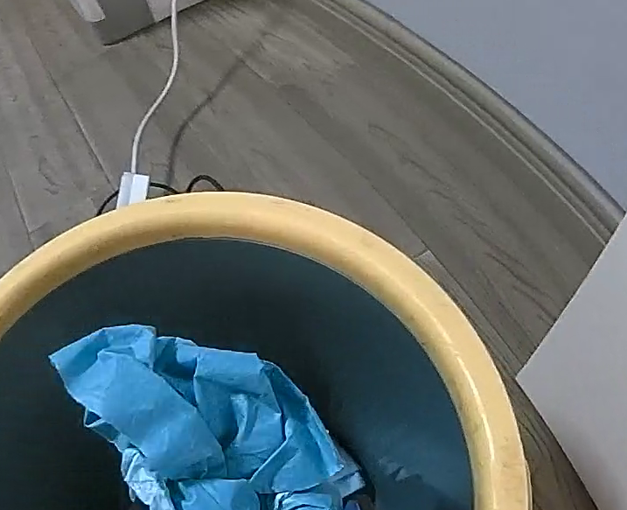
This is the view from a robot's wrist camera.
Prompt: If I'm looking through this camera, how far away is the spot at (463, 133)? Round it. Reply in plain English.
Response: In camera coordinates, the spot at (463, 133) has a depth of 24 in.

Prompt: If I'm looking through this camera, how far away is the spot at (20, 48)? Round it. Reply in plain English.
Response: In camera coordinates, the spot at (20, 48) has a depth of 34 in.

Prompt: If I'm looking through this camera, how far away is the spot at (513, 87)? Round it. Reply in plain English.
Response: In camera coordinates, the spot at (513, 87) has a depth of 20 in.

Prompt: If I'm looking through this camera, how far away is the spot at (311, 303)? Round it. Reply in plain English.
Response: In camera coordinates, the spot at (311, 303) has a depth of 10 in.

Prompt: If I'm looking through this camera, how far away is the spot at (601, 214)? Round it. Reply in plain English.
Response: In camera coordinates, the spot at (601, 214) has a depth of 18 in.

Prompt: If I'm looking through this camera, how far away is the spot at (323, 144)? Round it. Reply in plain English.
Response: In camera coordinates, the spot at (323, 144) has a depth of 24 in.

